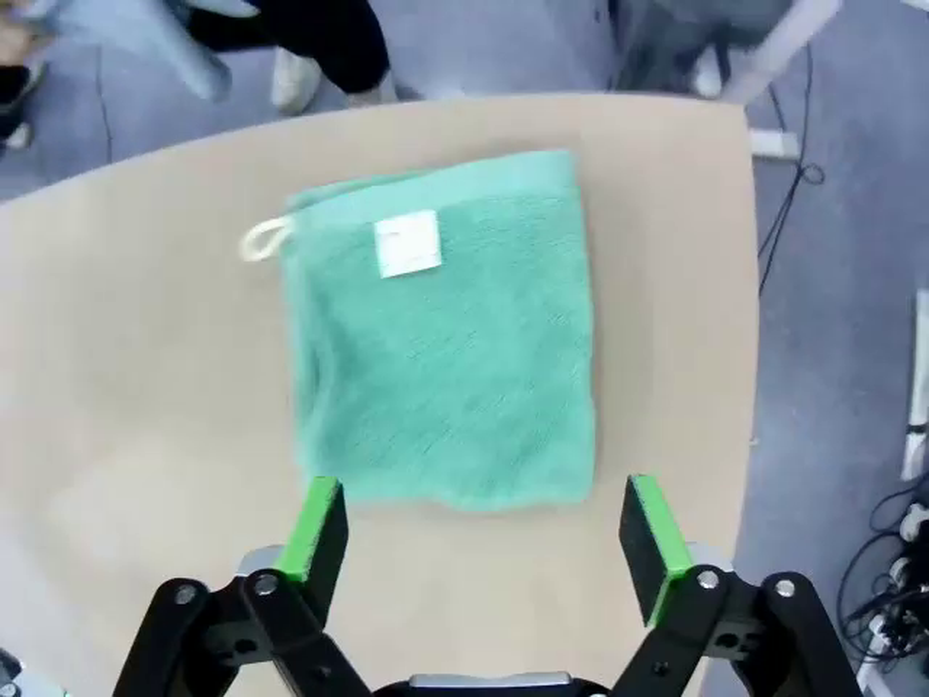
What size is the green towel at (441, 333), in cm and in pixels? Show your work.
Physical size ≈ 18.5 cm
Edges: (427, 170), (457, 508)
Size in pixels = sqrt((457 - 427)^2 + (508 - 170)^2) = 339 px
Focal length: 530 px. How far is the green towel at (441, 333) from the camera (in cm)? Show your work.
Depth = focal length * physical size / size in pixels = 530 * 18.5 / 339 = 28.9 cm
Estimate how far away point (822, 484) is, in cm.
111.3
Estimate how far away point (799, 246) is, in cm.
106.3
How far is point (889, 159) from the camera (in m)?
0.982
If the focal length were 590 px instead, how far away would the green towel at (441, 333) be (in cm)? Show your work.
Depth = focal length * physical size / size in pixels = 590 * 18.5 / 339 = 32.2 cm
